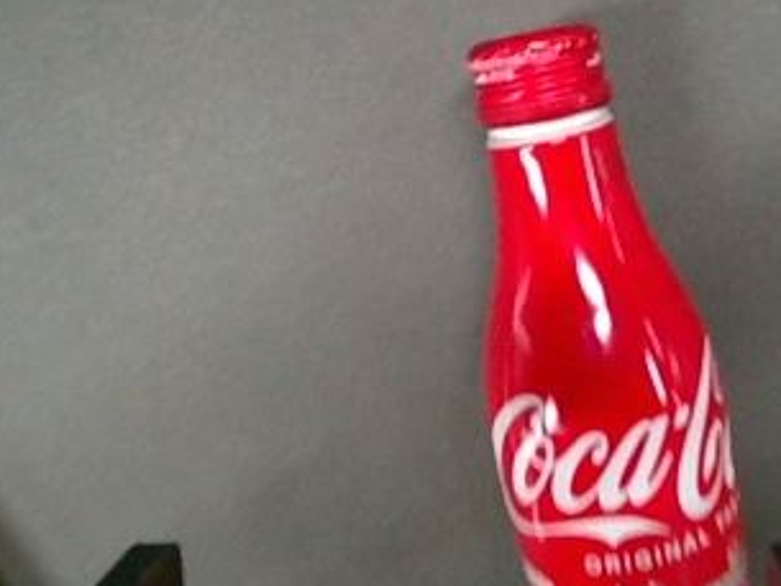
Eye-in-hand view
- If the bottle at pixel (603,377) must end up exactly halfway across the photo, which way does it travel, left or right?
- Left.
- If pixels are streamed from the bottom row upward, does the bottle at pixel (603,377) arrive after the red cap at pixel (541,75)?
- No.
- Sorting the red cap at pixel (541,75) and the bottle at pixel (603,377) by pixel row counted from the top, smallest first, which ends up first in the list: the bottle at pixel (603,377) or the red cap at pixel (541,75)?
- The red cap.
